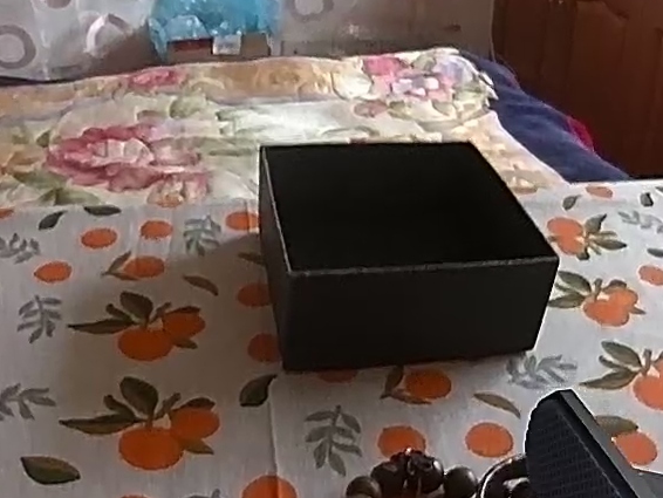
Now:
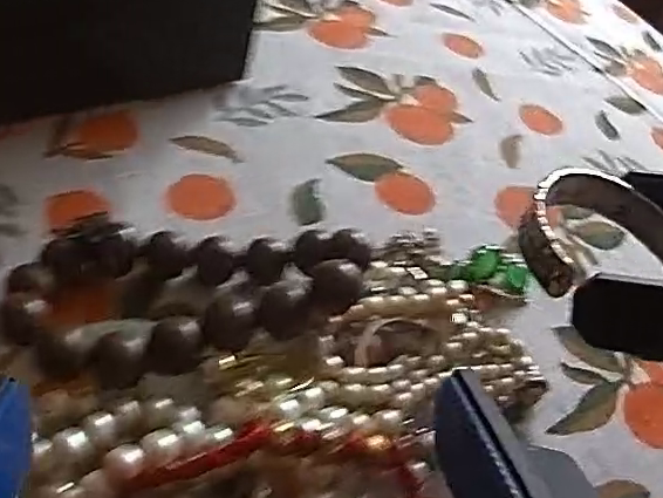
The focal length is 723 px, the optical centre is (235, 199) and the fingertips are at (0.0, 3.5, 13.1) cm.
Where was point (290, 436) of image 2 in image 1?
out of view
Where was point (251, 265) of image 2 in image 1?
[517, 497]
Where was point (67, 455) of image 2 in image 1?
out of view
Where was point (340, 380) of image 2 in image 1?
out of view
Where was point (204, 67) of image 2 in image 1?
[503, 340]
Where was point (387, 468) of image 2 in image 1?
out of view
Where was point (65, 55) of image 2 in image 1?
[405, 328]
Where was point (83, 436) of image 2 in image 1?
out of view
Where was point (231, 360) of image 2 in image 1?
out of view
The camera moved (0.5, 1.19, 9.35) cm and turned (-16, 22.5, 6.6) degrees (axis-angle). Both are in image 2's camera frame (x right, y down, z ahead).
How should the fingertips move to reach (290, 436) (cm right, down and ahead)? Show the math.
Same point in image 1: out of view, so can't triangulate
Depth by eye ~ 13.5 cm
Right of the camera ~ 1.1 cm
Down from the camera ~ 4.6 cm
From the fingertips = (right, down, depth) - fingertips = (1.1, 4.6, 13.5) - (0.0, 3.5, 13.1) = (1.1, 1.1, 0.4) cm
If I closed now, would that point be between the fingertips? maybe
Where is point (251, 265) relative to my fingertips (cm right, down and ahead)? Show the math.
Same point in image 1: (517, 497)
Lens distortion: too large to triangulate
Depth by eye ~ 19.8 cm
Right of the camera = (x - centre x) * depth / focal length = (251 - 235) * 19.8 / 723 = 0.4 cm
Down from the camera = (y - centre y) * depth / focal length = (265 - 199) * 19.8 / 723 = 1.8 cm
From the fingertips = (right, down, depth) - fingertips = (0.4, 1.8, 19.8) - (0.0, 3.5, 13.1) = (0.4, -1.7, 6.7) cm
If I closed now, would that point be between the fingertips? no
